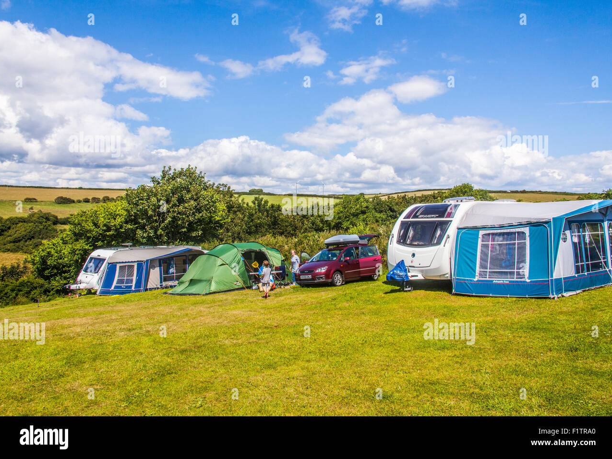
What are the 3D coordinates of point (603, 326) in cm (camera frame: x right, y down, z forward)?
(613, 200, 794)

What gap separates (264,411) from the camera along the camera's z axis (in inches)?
211

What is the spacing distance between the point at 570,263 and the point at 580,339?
4793 millimetres

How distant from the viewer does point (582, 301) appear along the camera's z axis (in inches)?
408

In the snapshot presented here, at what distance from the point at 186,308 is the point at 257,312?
294 cm

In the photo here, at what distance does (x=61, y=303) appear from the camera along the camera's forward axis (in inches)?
694

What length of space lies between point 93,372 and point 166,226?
2737cm

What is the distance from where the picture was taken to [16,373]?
23.5 feet

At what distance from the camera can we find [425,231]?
13630 millimetres

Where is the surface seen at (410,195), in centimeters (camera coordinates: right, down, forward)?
(1968, -638, 7298)

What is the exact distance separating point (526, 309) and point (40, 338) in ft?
40.1

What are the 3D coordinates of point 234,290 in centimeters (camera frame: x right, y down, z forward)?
(-317, 270, 1706)

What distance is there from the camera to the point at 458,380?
19.8ft

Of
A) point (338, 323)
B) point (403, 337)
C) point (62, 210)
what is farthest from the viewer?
point (62, 210)

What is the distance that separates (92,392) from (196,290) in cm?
1055

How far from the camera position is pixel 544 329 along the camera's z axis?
8227 millimetres

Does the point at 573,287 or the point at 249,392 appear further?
the point at 573,287

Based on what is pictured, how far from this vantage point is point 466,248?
1245 centimetres

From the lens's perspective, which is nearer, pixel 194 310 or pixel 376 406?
pixel 376 406

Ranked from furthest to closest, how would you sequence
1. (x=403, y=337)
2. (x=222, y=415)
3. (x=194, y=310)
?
(x=194, y=310) > (x=403, y=337) > (x=222, y=415)

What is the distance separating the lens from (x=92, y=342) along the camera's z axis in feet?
29.8

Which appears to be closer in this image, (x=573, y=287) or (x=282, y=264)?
(x=573, y=287)

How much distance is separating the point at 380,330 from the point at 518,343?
113 inches
